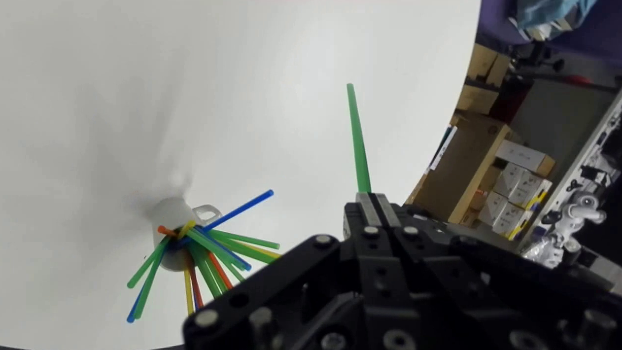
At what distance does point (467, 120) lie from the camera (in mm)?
2222

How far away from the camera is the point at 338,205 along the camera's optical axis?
0.829 meters

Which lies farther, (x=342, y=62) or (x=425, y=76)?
(x=425, y=76)

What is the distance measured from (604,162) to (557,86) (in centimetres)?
113.9

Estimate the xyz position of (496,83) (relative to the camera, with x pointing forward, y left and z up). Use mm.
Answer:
(2261, -1227, 610)

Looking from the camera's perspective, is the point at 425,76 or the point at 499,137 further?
the point at 499,137

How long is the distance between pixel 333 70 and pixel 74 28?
1.360ft

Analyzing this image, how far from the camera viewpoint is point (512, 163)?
6.943 feet

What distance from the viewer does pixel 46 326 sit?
1.818ft

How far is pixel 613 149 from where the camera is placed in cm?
183.4

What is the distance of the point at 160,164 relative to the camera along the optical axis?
54.5cm

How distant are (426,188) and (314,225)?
1.693 metres

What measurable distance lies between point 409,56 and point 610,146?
1768 millimetres

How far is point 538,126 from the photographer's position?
8.908 feet

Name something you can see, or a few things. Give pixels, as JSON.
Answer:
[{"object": "green straw", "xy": [358, 138]}]

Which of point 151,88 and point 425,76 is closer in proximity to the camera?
point 151,88

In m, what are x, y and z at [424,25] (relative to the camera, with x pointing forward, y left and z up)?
(0.737, -0.246, 0.324)

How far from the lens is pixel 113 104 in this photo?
0.472 meters
